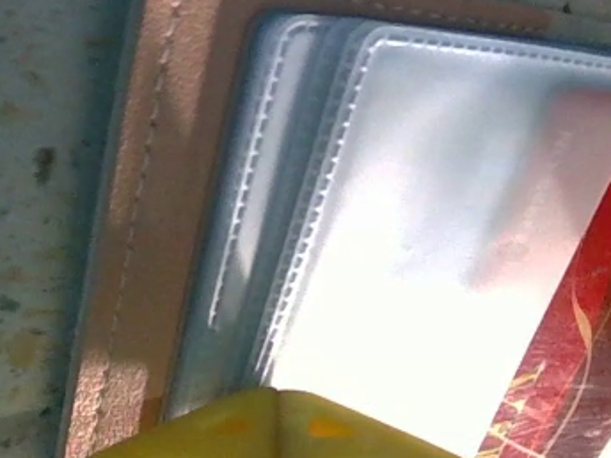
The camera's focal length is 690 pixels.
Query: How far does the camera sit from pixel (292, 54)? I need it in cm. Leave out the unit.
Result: 7.2
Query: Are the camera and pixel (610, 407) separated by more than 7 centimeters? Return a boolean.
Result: true
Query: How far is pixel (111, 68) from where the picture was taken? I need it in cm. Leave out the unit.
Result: 7.1
